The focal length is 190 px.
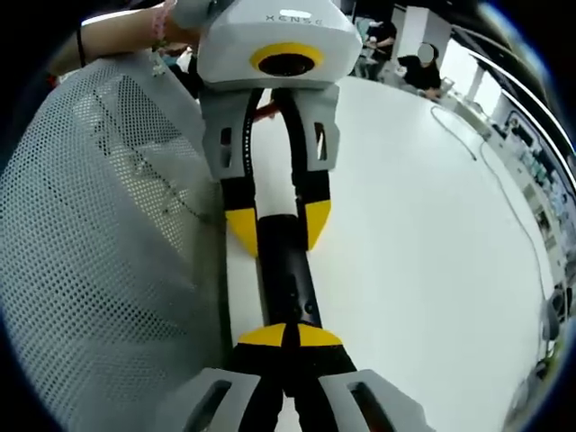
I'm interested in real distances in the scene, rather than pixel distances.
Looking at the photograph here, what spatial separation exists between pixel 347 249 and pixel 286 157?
139 millimetres

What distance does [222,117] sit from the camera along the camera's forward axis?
0.315ft

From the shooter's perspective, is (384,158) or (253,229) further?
(384,158)

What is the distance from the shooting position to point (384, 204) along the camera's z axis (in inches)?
7.94

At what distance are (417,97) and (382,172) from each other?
28.75 inches

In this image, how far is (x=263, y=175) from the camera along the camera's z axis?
215mm

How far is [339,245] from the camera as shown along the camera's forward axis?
174 mm

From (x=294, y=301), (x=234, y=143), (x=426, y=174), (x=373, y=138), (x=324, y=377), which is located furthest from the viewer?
(x=373, y=138)

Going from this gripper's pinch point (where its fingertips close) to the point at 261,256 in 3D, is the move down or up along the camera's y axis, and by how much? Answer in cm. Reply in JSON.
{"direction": "up", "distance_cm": 3.4}

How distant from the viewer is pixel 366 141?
0.877ft

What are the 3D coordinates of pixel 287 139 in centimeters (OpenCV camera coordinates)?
(-0.2, -13.3, 25.4)

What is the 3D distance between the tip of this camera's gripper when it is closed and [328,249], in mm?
64

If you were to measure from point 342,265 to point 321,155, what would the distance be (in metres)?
0.096

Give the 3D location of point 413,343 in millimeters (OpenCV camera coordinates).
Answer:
(116, 104, 126)

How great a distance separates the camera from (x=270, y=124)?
27.6 centimetres

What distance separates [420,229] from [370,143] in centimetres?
16.2

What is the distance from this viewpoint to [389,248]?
174 millimetres

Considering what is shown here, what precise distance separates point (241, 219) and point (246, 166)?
38mm

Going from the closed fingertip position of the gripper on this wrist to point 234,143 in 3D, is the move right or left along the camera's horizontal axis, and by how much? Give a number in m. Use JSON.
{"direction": "left", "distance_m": 0.045}

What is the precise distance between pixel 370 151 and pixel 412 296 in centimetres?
21.2

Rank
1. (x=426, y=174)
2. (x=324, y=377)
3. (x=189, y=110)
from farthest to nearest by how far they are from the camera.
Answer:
1. (x=426, y=174)
2. (x=189, y=110)
3. (x=324, y=377)

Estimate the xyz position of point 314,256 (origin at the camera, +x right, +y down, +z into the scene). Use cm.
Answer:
(2.3, 2.2, 16.8)

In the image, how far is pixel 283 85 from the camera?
8.7cm

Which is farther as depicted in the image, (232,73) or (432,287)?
(432,287)

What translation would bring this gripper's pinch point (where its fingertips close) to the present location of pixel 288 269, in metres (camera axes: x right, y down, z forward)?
(-0.011, -0.026, 0.018)

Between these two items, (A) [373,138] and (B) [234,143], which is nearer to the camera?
(B) [234,143]

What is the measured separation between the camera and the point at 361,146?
25.8 centimetres
